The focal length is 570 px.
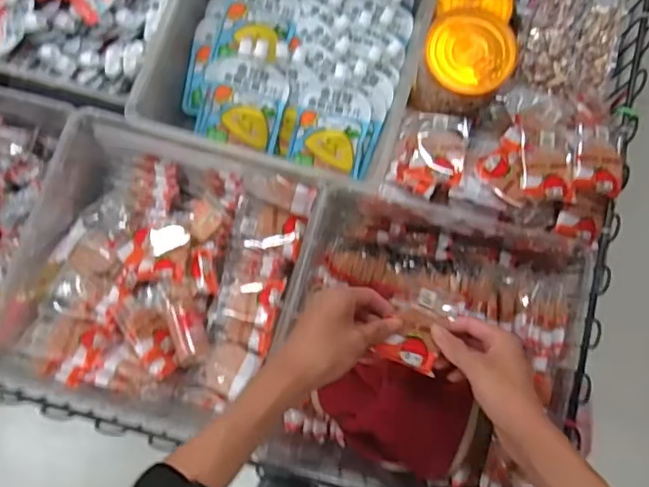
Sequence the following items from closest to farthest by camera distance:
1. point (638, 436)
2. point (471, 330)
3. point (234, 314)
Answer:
point (471, 330), point (234, 314), point (638, 436)

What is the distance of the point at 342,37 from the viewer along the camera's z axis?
0.717m

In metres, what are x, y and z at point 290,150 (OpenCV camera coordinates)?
(-0.043, -0.123, 0.741)

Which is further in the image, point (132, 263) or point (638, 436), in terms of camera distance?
point (638, 436)

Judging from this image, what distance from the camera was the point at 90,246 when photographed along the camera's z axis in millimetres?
676

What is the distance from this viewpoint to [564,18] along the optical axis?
673 mm

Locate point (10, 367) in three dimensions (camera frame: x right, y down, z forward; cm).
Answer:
(-33.4, 13.0, 63.2)

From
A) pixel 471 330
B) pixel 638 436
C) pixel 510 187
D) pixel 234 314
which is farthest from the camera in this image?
pixel 638 436

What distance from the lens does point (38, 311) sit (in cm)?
68.1

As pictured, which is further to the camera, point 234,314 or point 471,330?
point 234,314

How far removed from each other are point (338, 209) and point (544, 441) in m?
0.341

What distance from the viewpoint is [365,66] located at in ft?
2.337

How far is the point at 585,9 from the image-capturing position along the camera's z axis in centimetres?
67.4

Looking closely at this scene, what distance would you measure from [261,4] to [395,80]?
200 mm

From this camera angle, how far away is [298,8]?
735mm

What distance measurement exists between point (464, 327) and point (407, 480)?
196 mm

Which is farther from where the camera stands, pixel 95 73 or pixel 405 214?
pixel 95 73

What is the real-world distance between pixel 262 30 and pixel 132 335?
407 mm

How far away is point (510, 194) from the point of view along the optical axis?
0.595 meters

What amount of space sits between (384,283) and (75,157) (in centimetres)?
43.6

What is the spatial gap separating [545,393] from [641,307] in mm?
1091

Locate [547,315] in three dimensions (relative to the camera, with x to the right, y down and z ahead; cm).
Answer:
(24.1, 7.6, 61.0)

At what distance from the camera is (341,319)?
0.492 metres
